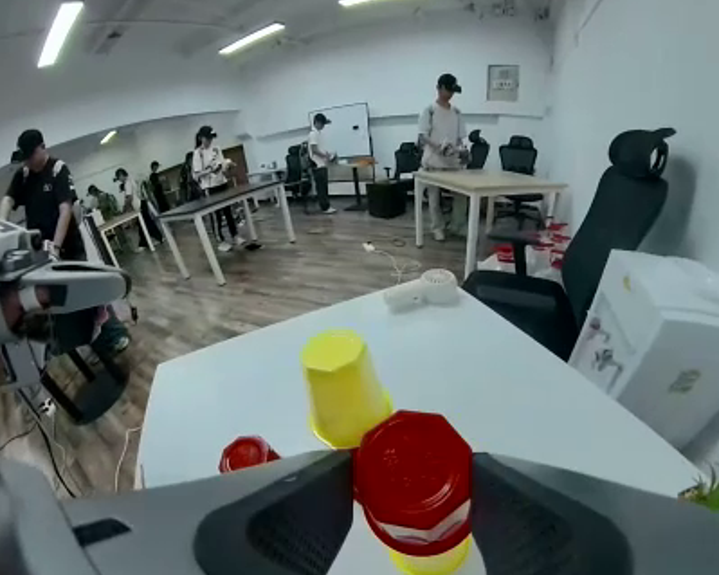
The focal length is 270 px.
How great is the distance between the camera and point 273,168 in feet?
19.032

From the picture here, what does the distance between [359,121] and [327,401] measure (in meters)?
5.134

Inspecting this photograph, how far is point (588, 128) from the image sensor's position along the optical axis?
55.32 inches

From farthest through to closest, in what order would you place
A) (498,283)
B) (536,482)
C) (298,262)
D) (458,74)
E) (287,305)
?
(458,74)
(298,262)
(287,305)
(498,283)
(536,482)

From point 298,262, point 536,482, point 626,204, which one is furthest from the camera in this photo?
point 298,262

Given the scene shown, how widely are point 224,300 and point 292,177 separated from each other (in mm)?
3682

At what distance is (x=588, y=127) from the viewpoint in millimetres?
1397

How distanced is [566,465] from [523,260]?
45.11 inches

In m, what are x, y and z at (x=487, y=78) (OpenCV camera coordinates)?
(1.722, -3.175, 3.309)

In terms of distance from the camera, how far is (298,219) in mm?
4448

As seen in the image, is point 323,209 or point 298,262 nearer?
point 298,262

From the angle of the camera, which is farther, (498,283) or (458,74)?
(458,74)

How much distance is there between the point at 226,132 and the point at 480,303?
274.44 inches

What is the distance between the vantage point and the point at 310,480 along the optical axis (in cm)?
6.9

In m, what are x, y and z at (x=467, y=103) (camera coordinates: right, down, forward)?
(1.513, -2.860, 3.614)

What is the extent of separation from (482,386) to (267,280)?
8.334 feet

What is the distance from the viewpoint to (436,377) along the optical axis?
34.7cm

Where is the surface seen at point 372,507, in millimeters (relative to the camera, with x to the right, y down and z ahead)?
(1, 81, 84)

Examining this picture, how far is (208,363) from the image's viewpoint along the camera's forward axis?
447 mm

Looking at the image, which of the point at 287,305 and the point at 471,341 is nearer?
the point at 471,341

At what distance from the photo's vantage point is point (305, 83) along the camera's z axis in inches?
182.47

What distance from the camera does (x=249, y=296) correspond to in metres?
2.393

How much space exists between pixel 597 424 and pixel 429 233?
10.140ft
